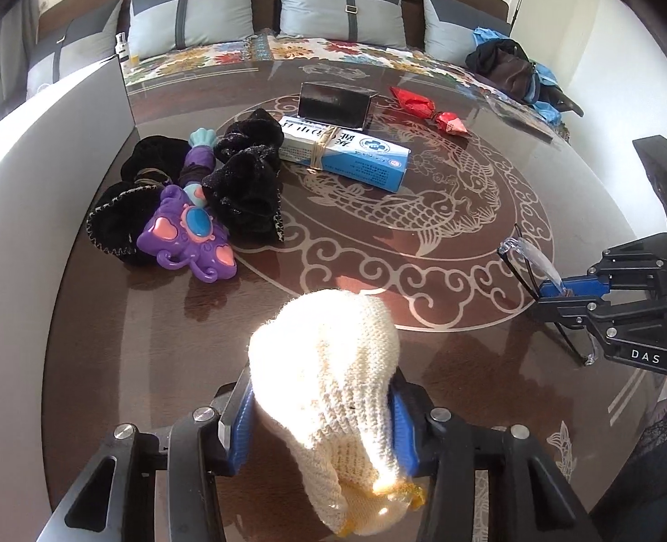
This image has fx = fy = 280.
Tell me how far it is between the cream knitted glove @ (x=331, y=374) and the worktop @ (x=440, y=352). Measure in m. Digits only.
0.083
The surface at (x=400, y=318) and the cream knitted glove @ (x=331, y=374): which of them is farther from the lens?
surface at (x=400, y=318)
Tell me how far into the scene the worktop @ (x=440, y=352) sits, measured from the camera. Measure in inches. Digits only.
5.7
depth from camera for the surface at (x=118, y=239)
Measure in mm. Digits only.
129
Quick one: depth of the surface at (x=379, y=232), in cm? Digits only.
18.5
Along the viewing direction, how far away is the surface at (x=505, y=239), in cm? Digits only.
20.7
